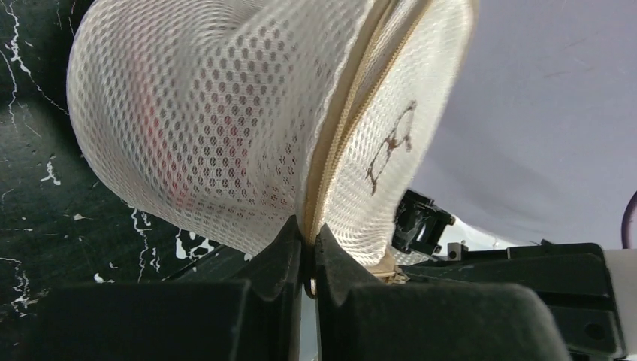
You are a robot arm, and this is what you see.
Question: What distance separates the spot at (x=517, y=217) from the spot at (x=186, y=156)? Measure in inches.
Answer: That's roughly 27.8 in.

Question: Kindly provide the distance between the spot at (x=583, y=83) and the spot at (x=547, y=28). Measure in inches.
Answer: Just about 4.1 in.

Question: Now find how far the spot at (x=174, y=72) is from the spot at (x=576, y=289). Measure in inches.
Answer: Straight line: 9.2 in.

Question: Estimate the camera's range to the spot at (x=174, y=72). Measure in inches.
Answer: Approximately 5.6 in.

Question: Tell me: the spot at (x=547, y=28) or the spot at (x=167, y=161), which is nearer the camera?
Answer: The spot at (x=167, y=161) is in front.

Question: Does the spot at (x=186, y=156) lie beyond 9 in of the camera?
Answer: no

